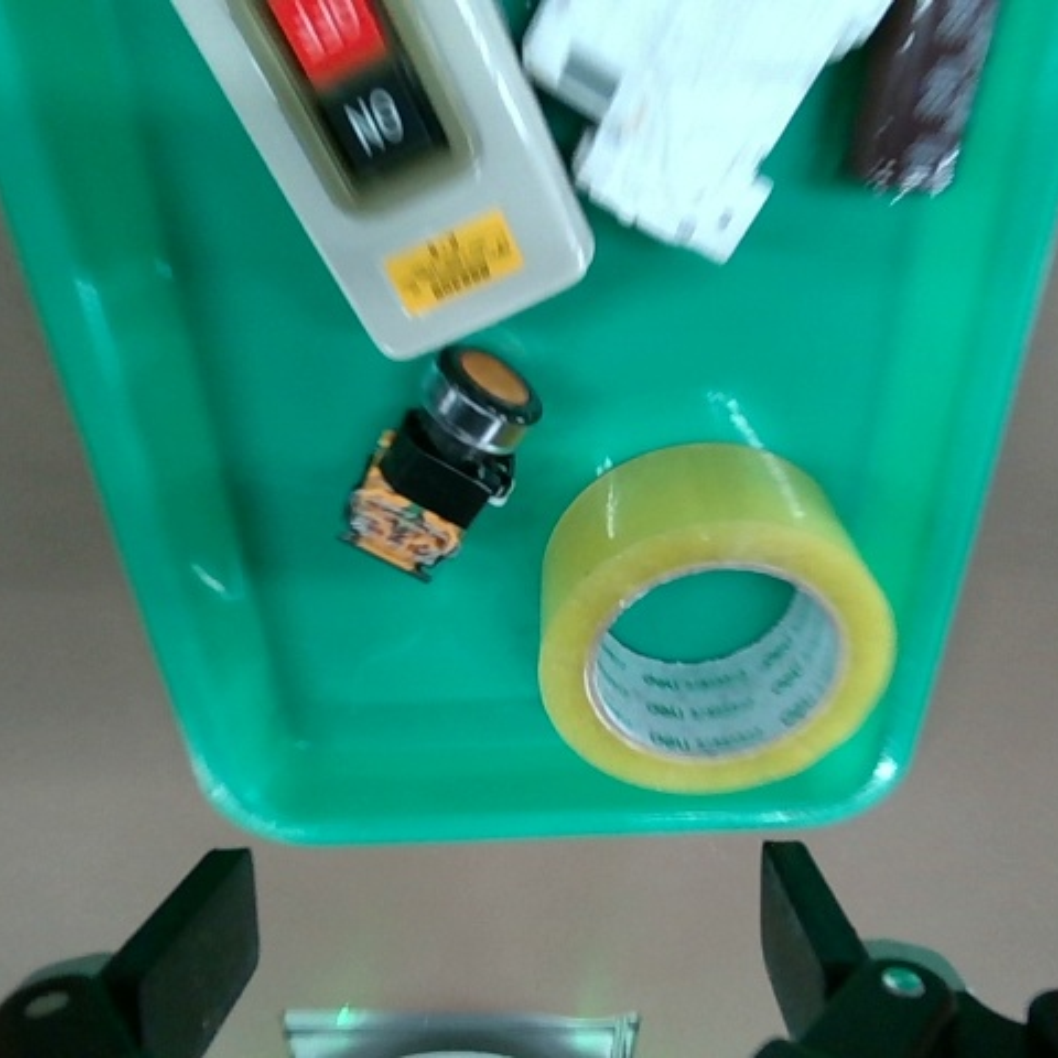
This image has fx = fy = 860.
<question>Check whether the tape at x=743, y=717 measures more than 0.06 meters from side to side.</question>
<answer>yes</answer>
